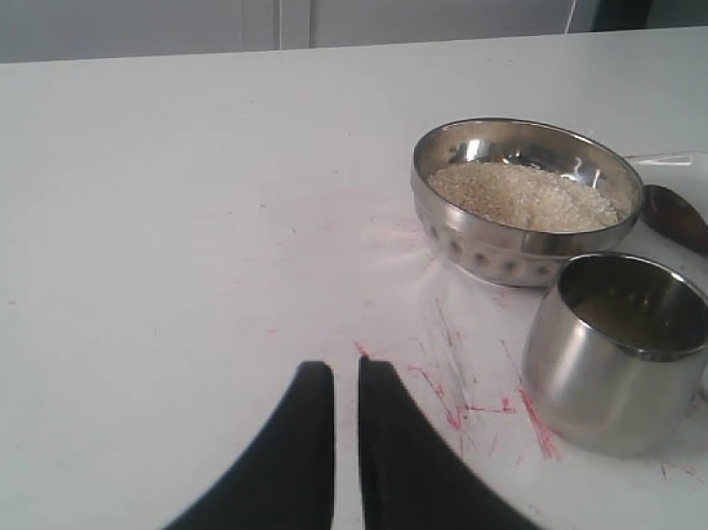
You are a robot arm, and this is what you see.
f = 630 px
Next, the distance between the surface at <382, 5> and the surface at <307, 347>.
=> ~70.7 centimetres.
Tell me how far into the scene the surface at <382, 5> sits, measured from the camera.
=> ~94.5 centimetres.
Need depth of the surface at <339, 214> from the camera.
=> ~50.8 centimetres.
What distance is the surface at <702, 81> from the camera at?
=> ~76.3 centimetres.
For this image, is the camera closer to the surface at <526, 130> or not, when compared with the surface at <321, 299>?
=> Nope.
